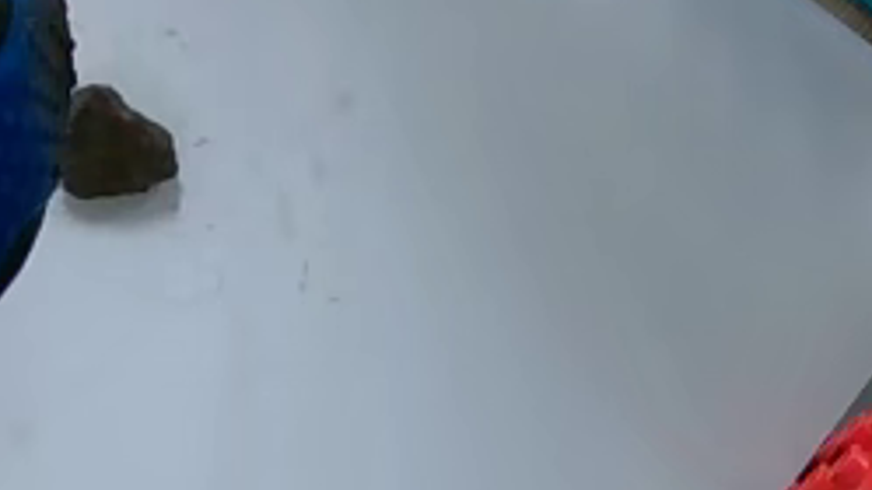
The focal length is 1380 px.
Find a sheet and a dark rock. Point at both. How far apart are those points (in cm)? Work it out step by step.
Sheet: pixel (421, 344), depth ≈ 31.2 cm
Dark rock: pixel (113, 148), depth ≈ 30.7 cm
Gap across the image ≈ 8.2 cm
Depth gap = 31.2 - 30.7 = 0.5 cm
Distance = sqrt(gap across the image^2 + depth gap^2) = sqrt(8.2^2 + 0.5^2) = 8.2 cm
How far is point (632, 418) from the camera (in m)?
0.311
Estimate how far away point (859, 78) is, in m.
0.372
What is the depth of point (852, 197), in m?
0.352
